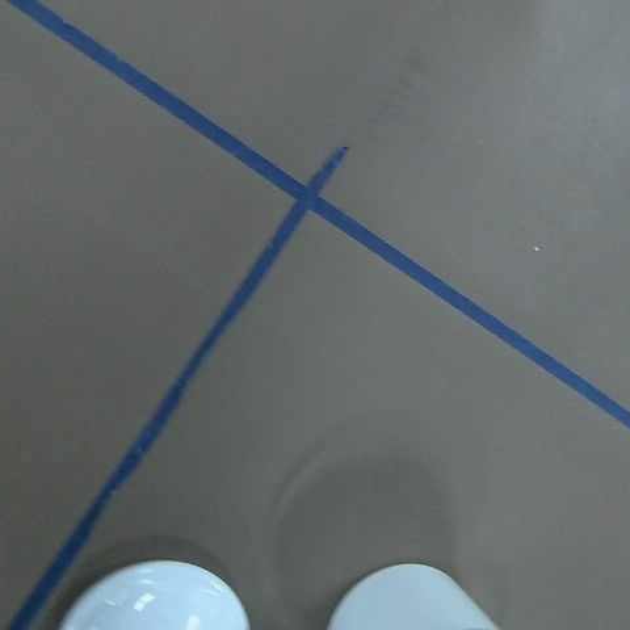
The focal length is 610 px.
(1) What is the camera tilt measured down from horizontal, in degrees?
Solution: 78°
